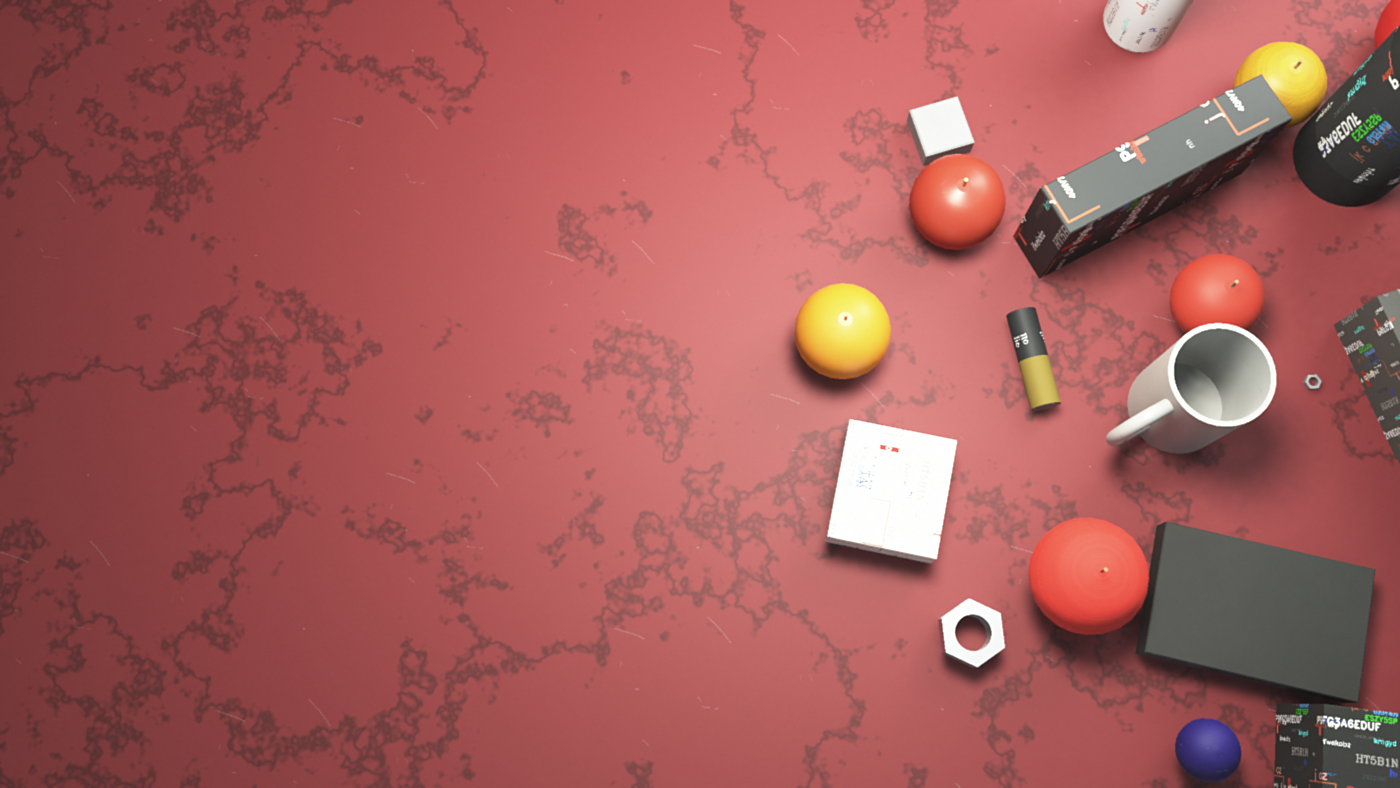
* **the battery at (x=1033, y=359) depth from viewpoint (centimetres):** 90.6
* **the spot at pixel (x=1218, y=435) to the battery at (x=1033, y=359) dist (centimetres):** 13.0
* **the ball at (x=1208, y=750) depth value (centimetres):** 82.5
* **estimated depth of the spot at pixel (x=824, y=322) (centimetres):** 87.8
